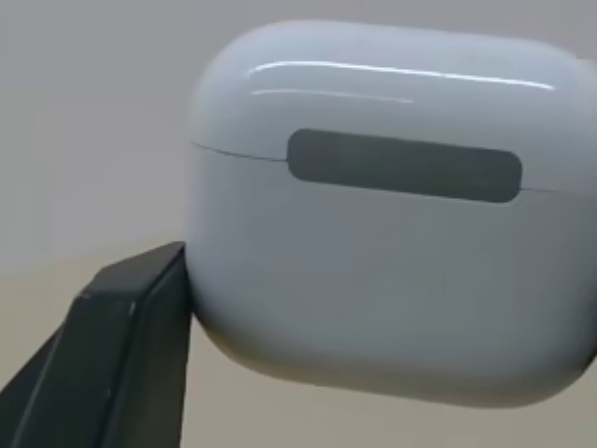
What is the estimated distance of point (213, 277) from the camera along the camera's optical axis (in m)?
0.092

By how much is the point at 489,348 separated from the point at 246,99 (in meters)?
0.038

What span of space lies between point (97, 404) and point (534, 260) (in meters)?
0.046

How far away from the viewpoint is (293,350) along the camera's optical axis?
0.302 feet

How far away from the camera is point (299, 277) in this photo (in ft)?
0.292

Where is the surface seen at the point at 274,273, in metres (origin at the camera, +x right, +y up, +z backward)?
(-0.003, -0.005, -0.089)

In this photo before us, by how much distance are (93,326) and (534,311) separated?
0.149 ft

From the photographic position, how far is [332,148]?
0.278 feet

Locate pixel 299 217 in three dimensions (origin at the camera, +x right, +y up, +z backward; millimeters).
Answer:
(0, 1, -87)

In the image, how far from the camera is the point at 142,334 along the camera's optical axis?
7.7 cm

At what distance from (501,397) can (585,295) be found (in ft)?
0.050

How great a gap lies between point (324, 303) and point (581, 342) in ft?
0.094

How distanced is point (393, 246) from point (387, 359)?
0.044 ft

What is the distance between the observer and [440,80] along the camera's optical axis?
3.28 inches

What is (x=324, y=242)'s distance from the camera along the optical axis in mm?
87

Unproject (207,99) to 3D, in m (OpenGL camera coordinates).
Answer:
(-0.010, 0.013, -0.087)

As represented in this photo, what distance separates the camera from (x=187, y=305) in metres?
0.096

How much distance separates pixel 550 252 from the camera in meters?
0.084
